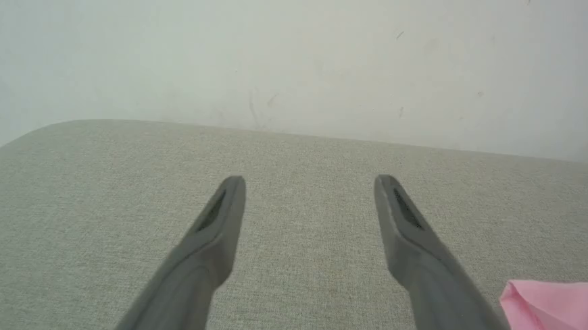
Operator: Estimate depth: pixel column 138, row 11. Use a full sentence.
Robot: From the viewpoint of this photo, pixel column 138, row 11 is 54 cm away.
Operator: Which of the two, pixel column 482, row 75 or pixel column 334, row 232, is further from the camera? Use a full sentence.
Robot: As for pixel column 482, row 75 and pixel column 334, row 232, the farther away is pixel column 482, row 75.
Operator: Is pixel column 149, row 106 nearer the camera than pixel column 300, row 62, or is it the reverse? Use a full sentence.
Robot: When pixel column 149, row 106 and pixel column 300, row 62 are compared by distance to the camera, the closer is pixel column 300, row 62.
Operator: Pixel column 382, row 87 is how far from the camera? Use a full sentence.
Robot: Relative to the camera, pixel column 382, row 87 sits at a depth of 55 cm.
